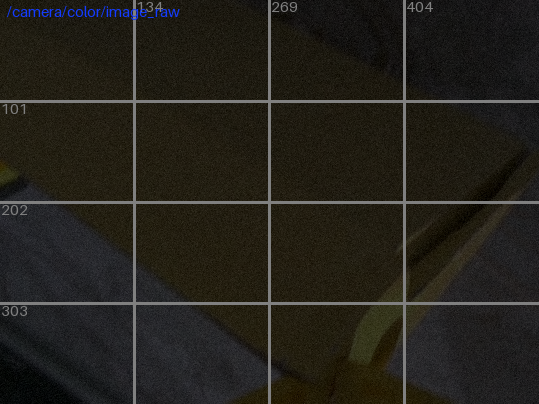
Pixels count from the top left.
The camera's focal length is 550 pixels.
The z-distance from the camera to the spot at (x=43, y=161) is 12.7 centimeters.
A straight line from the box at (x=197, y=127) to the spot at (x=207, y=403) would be 29.6 centimeters long.
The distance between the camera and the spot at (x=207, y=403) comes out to 38.2 centimeters.
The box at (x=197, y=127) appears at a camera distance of 13.0 centimeters.
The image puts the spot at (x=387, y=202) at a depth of 12.3 centimeters.
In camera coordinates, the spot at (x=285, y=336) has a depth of 9.7 centimeters.
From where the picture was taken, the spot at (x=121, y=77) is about 14.2 centimeters away.
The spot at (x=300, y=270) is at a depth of 10.6 centimeters.
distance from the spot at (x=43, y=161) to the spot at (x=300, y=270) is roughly 6.4 centimeters
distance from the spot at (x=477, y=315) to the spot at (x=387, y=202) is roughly 14.9 centimeters
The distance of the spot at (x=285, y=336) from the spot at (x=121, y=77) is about 8.1 centimeters.
